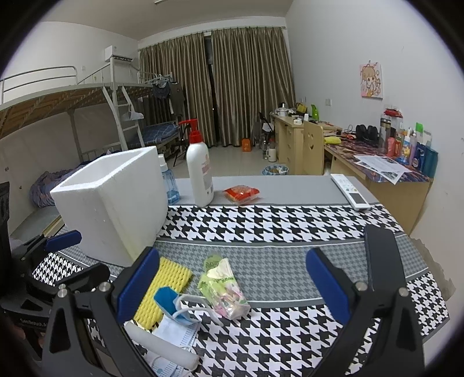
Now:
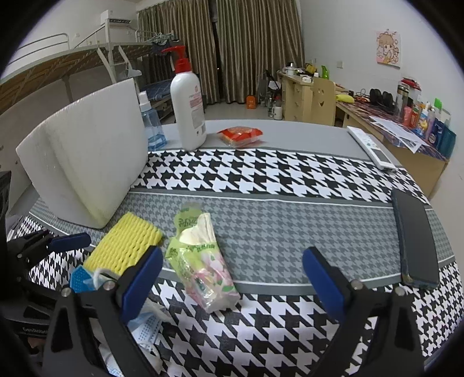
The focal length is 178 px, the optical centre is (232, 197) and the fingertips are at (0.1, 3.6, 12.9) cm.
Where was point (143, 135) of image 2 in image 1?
[164, 194]
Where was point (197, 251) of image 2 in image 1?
[222, 282]
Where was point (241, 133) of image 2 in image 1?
[242, 192]
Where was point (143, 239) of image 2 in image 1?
[179, 277]
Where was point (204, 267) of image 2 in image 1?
[226, 292]
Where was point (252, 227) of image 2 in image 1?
[254, 266]
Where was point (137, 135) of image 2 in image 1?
[160, 195]
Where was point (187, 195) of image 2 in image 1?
[205, 245]
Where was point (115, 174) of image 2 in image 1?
[147, 227]
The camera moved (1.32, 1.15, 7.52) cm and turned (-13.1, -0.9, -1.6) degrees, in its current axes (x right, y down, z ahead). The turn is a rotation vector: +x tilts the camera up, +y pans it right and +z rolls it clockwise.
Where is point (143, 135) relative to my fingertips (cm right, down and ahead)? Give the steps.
Match in image 1: (164, 194)
Lens distortion: too large to triangulate
Depth ~ 22.7 cm
Right of the camera ~ -13.1 cm
Down from the camera ~ -9.2 cm
From the fingertips = (right, down, depth) - fingertips = (-13.1, -9.2, 22.7) - (0.1, 3.6, 12.9) = (-13.2, -12.8, 9.8) cm
Between the fingers? no
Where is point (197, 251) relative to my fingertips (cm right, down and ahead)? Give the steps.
Match in image 1: (222, 282)
Lens distortion: small
Without the rotation = (222, 282) rotated by (13.1, 0.9, 1.6) degrees = (224, 236)
Disparity in x = 224 - 197 = 27 px
Pixels from centre = 224 - 232 = -8 px
Depth = (focal length * move right - pixels from centre * move ahead) / disparity = (178 * 1.32 - (-8) * 7.52) / 27 = (234.96 - (-60.16)) / 27 = 295.12 / 27 = 10.9 cm
Right of the camera = (x - centre x) * depth / focal length = (197 - 232) * 10.9 / 178 = -2.1 cm
Down from the camera = (y - centre y) * depth / focal length = (251 - 197) * 10.9 / 178 = 3.3 cm
From the fingertips = (right, down, depth) - fingertips = (-2.1, 3.3, 10.9) - (0.1, 3.6, 12.9) = (-2.2, -0.3, -2.0) cm
Between the fingers? maybe
